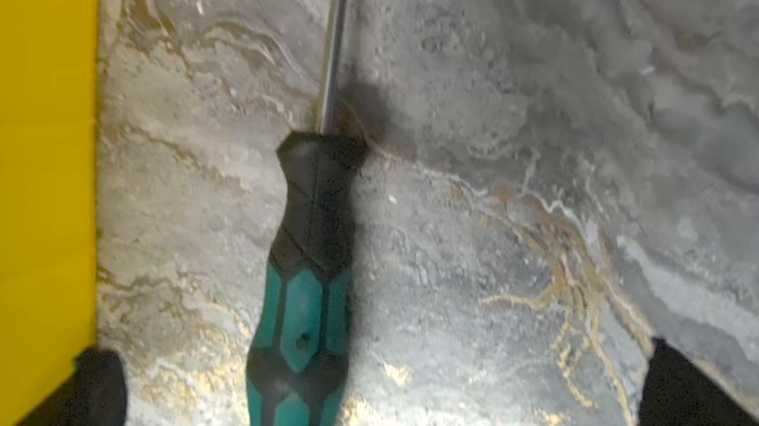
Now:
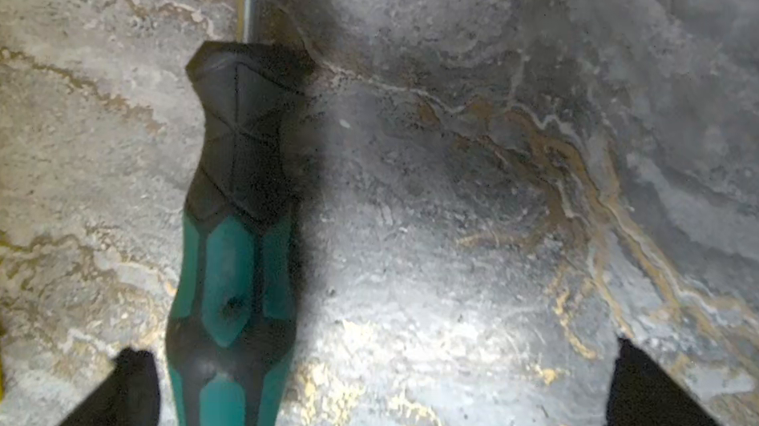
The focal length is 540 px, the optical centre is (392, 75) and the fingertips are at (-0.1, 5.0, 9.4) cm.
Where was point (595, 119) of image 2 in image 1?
[592, 207]
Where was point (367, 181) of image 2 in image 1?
[408, 246]
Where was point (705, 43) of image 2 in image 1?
[678, 151]
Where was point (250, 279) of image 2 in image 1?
[318, 319]
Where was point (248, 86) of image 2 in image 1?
[324, 167]
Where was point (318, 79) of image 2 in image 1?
[373, 163]
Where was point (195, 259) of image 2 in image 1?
[276, 300]
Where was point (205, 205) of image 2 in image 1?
[287, 257]
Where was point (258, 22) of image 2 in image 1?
[331, 117]
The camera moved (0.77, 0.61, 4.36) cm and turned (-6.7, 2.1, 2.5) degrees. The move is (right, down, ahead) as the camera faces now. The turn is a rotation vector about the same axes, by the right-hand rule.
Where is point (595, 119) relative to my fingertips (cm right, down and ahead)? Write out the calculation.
Same point in image 1: (592, 207)
Lens distortion: small
Without the rotation = (592, 207) rotated by (6.7, -2.1, -2.5) degrees = (570, 132)
Disparity in x = 570 - 595 = -25 px
Pixels from centre = 570 - 392 = 178 px
Depth = (focal length * move right - pixels from centre * move ahead) / disparity = (540 * 0.77 - 178 * 4.36) / (-25) = (415.8 - 776.08) / (-25) = -360.28 / (-25) = 14.4 cm
Right of the camera = (x - centre x) * depth / focal length = (595 - 392) * 14.4 / 540 = 5.4 cm
Down from the camera = (y - centre y) * depth / focal length = (119 - 75) * 14.4 / 540 = 1.2 cm
From the fingertips = (right, down, depth) - fingertips = (5.4, 1.2, 14.4) - (-0.1, 5.0, 9.4) = (5.5, -3.8, 5.0) cm
Between the fingers? no
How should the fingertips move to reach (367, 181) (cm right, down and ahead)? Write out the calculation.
Same point in image 1: (408, 246)
Lens distortion: small
Without the rotation = (408, 246) rotated by (6.7, -2.1, -2.5) degrees = (394, 178)
Disparity in x = 394 - 367 = 27 px
Pixels from centre = 394 - 392 = 2 px
Depth = (focal length * move right - pixels from centre * move ahead) / disparity = (540 * 0.77 - 2 * 4.36) / 27 = (415.8 - 8.72) / 27 = 407.08 / 27 = 15.1 cm
Right of the camera ~ -0.7 cm
Down from the camera ~ 2.8 cm
From the fingertips = (right, down, depth) - fingertips = (-0.7, 2.8, 15.1) - (-0.1, 5.0, 9.4) = (-0.6, -2.2, 5.7) cm
Between the fingers? no
